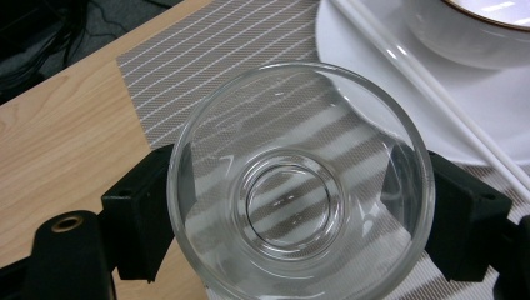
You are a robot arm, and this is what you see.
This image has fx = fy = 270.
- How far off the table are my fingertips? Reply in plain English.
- I'd estimate 7.7 centimetres.
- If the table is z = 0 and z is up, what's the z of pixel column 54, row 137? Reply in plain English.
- It's 0.0 centimetres up.
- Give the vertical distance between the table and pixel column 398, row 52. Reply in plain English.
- Its height is 1.9 centimetres.
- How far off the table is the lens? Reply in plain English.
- The camera is at 18.7 centimetres.
